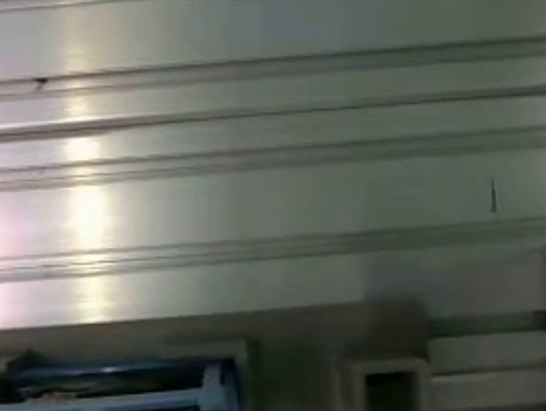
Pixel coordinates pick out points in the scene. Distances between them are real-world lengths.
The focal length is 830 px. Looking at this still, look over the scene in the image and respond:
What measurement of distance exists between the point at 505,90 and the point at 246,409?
7.07 inches

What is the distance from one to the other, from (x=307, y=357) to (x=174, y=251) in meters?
0.074

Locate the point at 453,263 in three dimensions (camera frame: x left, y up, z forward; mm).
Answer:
(-78, -26, 370)

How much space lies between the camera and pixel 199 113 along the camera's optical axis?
1.206 ft

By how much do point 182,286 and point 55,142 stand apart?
0.086 metres

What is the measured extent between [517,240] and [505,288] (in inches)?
0.85

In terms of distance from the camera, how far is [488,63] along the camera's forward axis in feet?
1.233

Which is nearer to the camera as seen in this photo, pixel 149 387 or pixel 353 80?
pixel 149 387

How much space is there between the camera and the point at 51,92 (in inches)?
14.32

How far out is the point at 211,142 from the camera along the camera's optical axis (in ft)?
1.202

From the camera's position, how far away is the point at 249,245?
0.365 m

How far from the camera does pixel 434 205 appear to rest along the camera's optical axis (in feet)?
1.218

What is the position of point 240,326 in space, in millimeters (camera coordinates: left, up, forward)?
(14, -52, 358)

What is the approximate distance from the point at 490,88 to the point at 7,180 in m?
0.218

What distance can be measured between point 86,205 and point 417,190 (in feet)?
0.479

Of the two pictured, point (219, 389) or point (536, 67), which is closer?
point (219, 389)

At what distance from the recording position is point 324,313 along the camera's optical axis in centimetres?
36.1

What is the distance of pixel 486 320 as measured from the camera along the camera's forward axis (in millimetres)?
371

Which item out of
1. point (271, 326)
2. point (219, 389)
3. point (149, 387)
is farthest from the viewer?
point (271, 326)

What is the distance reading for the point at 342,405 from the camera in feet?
1.171

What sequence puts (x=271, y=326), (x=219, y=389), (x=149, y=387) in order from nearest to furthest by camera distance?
(x=219, y=389) < (x=149, y=387) < (x=271, y=326)

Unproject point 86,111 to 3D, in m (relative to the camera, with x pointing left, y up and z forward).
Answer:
(0.083, 0.042, 0.364)
